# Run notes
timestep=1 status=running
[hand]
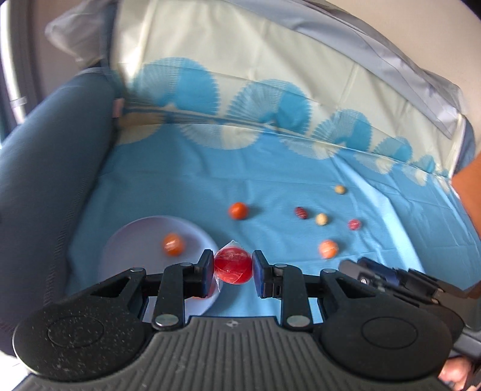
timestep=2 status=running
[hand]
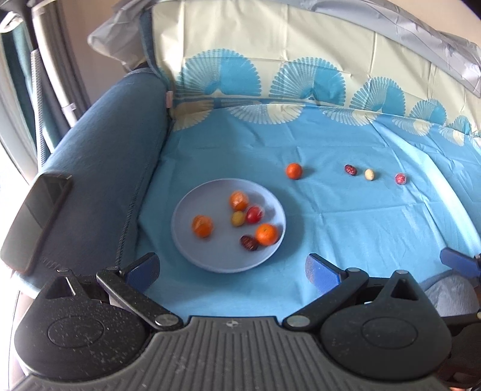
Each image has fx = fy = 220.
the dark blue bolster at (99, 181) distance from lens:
12.5in
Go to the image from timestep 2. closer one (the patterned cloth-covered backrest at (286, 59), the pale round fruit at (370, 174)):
The pale round fruit
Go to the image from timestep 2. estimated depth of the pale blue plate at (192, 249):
14.2in
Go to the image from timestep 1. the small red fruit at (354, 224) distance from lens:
19.7in
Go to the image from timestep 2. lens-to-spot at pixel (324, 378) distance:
1.4in
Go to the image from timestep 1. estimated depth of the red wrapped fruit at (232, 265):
5.2in
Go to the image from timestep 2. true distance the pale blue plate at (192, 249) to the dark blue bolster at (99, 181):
7.6in
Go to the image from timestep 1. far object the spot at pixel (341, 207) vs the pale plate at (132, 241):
The spot at pixel (341, 207)
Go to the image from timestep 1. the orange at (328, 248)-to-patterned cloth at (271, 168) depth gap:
6.4in
